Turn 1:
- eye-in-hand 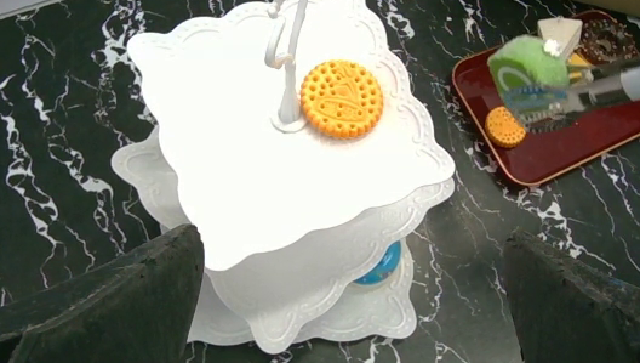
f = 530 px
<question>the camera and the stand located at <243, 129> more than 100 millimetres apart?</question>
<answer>yes</answer>
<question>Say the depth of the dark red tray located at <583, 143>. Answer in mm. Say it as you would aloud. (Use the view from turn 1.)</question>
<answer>five hundred eighty-four millimetres</answer>
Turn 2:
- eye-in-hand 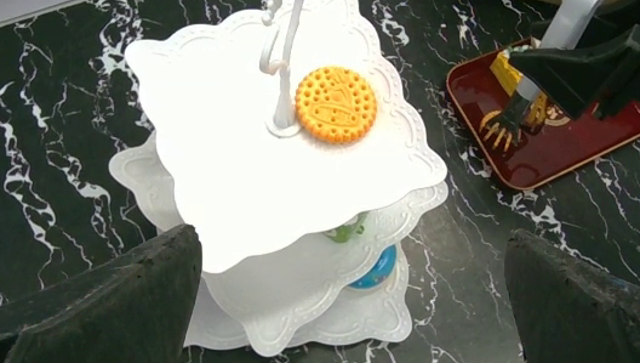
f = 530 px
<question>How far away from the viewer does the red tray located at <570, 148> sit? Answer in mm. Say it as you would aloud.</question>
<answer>five hundred ninety-two millimetres</answer>
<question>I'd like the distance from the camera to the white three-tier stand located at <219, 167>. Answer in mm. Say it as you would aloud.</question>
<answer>two hundred ninety-four millimetres</answer>
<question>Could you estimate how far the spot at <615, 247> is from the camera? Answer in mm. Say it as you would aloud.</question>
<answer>five hundred fifty-eight millimetres</answer>
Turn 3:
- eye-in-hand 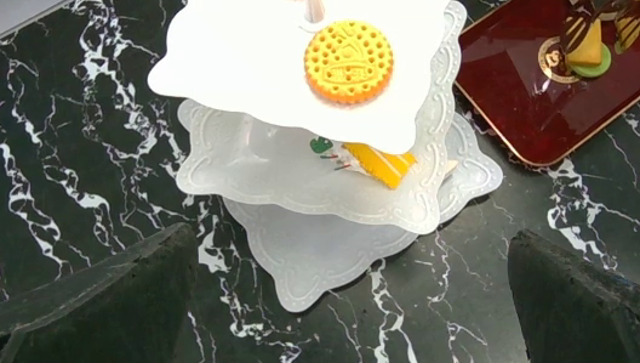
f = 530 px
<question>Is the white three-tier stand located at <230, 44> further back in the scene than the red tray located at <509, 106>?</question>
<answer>no</answer>
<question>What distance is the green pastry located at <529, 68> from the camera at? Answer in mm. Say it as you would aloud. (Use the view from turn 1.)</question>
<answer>three hundred sixty-eight millimetres</answer>
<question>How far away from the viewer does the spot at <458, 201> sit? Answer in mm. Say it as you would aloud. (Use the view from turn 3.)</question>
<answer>four hundred ninety-six millimetres</answer>
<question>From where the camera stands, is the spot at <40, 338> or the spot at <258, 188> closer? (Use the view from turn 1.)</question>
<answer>the spot at <40, 338></answer>
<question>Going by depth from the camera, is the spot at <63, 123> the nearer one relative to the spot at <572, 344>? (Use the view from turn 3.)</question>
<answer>no</answer>
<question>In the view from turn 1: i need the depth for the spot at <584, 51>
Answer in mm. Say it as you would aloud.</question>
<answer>six hundred one millimetres</answer>
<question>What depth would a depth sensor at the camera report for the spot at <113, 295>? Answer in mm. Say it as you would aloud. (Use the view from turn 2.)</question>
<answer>one hundred millimetres</answer>
